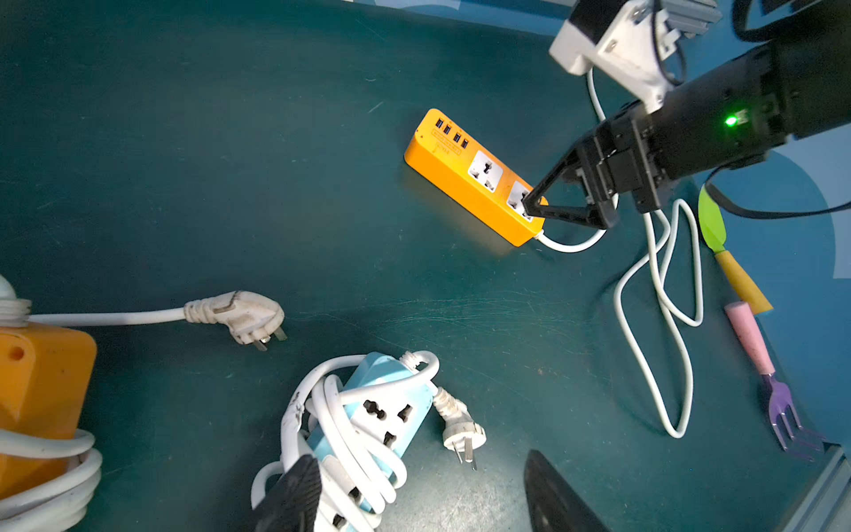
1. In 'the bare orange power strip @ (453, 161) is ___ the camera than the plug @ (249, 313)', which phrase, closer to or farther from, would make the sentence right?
farther from
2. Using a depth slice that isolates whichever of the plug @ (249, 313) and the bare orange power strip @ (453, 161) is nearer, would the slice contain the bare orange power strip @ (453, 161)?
no
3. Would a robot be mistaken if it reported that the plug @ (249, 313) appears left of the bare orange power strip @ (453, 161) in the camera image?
no
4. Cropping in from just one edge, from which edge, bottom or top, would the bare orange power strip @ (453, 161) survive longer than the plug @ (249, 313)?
bottom
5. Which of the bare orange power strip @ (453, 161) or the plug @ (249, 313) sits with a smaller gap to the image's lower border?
the plug
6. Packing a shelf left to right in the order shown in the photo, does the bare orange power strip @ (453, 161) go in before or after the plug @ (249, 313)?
after
